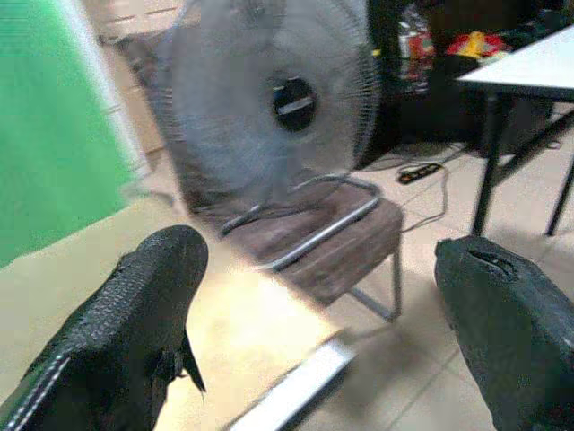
Find the depth of the standing fan at (273, 100). Measure in mm. Relative to the camera, the standing fan at (273, 100) sits at a depth of 631 mm.
how far away is the spot at pixel (256, 289) from the standing fan at (273, 100)
Measure in mm. As the crow flies, the standing fan at (273, 100) to the spot at pixel (256, 289) is 435 mm.
Figure out whether the spot at pixel (461, 240) or the spot at pixel (378, 219) is nearer the camera. In this photo, of the spot at pixel (378, 219) and the spot at pixel (461, 240), the one closer to the camera is the spot at pixel (461, 240).
Can you tell how far the spot at pixel (175, 250) is from the camera? Measure in mm. The range from the camera to the spot at pixel (175, 250) is 81 mm.
does the spot at pixel (412, 329) sit further than 420 mm away from the lens
(Y/N) Y
Find the difference in distance from the camera, the spot at pixel (387, 322) versus the spot at pixel (256, 289). Measure in mm. Seen from the camera, the spot at pixel (387, 322) lies further off than the spot at pixel (256, 289) by about 698 mm.
For this image, determine the depth of the spot at pixel (298, 359). Measure in mm. Relative to the camera, the spot at pixel (298, 359) sits at a depth of 225 mm.
